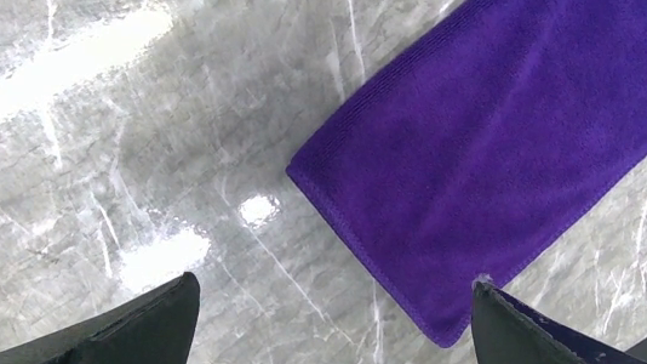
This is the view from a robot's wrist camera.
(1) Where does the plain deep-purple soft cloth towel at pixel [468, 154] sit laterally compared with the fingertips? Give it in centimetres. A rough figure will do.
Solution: right by 7 centimetres
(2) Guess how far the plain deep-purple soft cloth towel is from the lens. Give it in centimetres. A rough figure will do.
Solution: 26 centimetres
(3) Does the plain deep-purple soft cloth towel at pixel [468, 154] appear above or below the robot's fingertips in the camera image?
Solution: above
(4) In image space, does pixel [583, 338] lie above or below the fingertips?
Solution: below
